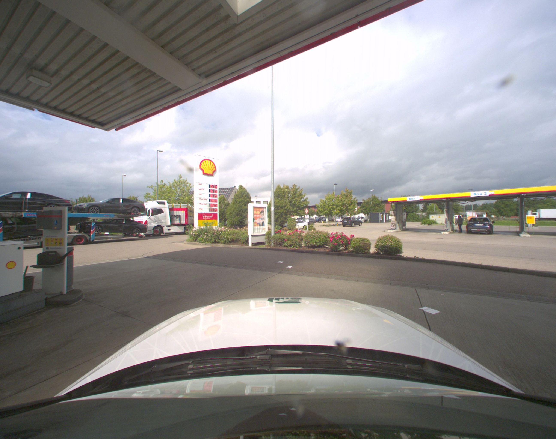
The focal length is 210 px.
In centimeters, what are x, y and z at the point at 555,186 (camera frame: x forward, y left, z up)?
(1480, -1948, 222)

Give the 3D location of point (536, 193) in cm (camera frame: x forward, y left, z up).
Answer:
(1800, -2201, 211)

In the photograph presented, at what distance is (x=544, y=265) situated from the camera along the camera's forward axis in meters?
7.27

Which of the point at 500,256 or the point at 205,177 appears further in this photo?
the point at 205,177

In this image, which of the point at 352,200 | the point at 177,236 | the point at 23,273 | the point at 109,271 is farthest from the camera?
the point at 352,200

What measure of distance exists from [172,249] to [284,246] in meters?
6.69

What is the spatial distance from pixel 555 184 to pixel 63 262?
27.6m

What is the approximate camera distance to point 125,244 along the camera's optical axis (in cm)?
1598

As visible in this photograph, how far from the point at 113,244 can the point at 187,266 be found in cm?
1289

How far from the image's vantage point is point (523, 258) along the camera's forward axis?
28.1 feet

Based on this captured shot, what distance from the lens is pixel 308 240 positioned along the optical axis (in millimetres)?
10387

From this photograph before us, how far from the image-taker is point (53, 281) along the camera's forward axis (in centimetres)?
423

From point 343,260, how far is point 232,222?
1078 inches

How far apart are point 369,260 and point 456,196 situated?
1715cm

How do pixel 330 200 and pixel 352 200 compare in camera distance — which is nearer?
pixel 330 200

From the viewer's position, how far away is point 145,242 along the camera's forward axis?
1733cm

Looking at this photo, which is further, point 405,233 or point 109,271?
point 405,233

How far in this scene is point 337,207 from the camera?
39.8 metres

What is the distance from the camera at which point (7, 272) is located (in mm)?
3271

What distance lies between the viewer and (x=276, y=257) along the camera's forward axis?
8819mm

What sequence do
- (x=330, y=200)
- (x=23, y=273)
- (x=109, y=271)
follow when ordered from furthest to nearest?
1. (x=330, y=200)
2. (x=109, y=271)
3. (x=23, y=273)

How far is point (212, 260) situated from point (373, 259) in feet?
20.6

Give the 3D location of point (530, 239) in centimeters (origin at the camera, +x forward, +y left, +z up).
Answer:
(1397, -1668, -144)
